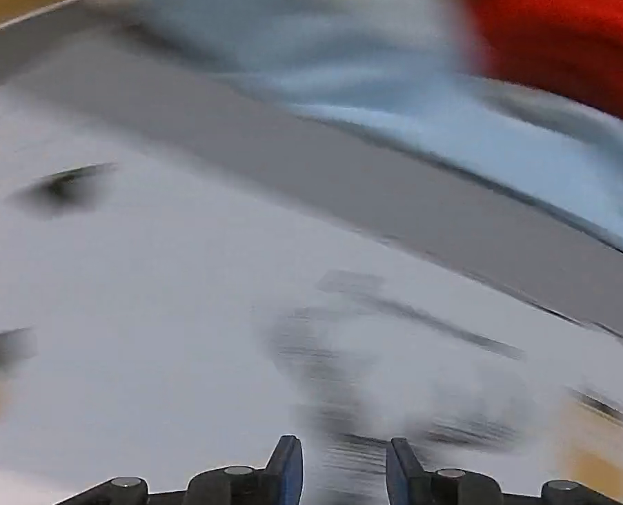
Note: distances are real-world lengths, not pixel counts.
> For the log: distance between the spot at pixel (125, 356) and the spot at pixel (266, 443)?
0.097 m
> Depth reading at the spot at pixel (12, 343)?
0.272 m
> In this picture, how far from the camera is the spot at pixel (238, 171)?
0.443 m
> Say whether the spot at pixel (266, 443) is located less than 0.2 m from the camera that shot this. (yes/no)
no
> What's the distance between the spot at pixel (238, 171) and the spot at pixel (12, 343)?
0.240 m
